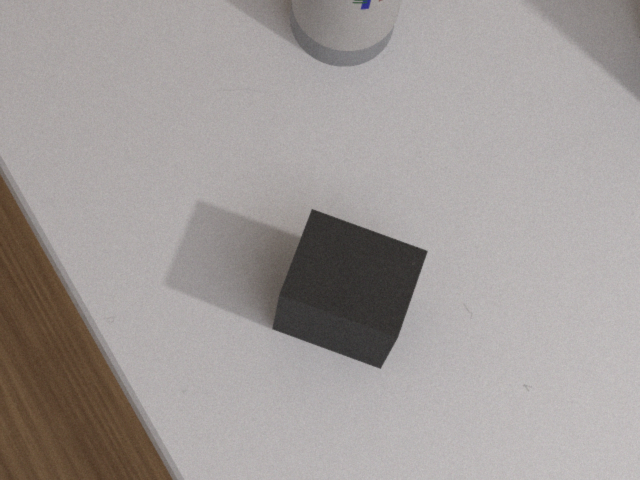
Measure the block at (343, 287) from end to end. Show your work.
Physical size: about 4.4 cm
Endpoints: (289, 268), (406, 310)
Size in the image = sqrt((406 - 289)^2 + (310 - 268)^2) = 124 px
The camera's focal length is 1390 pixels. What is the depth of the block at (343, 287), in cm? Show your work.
Depth = focal length * physical size / size in the image = 1390 * 4.4 / 124 = 49.3 cm
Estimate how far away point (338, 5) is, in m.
0.53
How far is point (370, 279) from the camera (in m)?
0.50
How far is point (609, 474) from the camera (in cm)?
53.1
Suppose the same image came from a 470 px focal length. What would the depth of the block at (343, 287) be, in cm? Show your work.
Depth = focal length * physical size / size in the image = 470 * 4.4 / 124 = 16.7 cm
